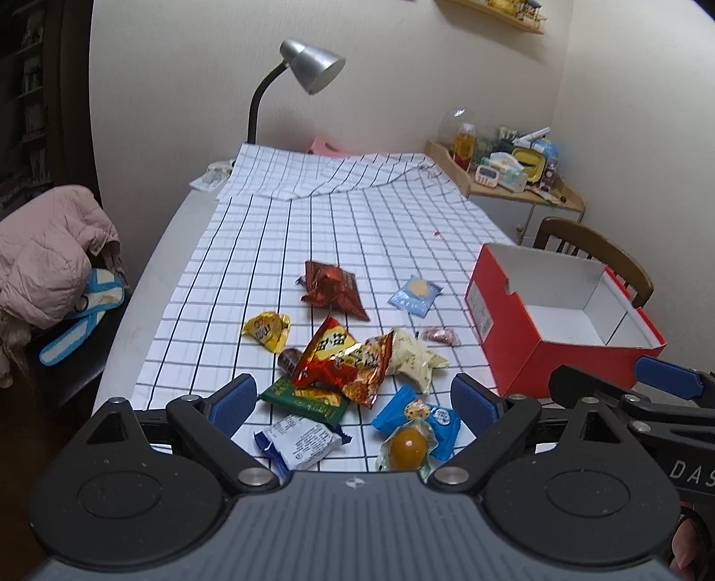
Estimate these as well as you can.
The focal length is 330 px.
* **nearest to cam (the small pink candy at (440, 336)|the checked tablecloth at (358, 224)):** The small pink candy.
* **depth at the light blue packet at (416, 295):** 51.6 cm.
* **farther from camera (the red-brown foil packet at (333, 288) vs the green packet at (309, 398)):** The red-brown foil packet.
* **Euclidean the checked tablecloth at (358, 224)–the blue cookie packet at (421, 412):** 48.7 cm.
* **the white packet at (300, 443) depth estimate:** 30.3 cm.
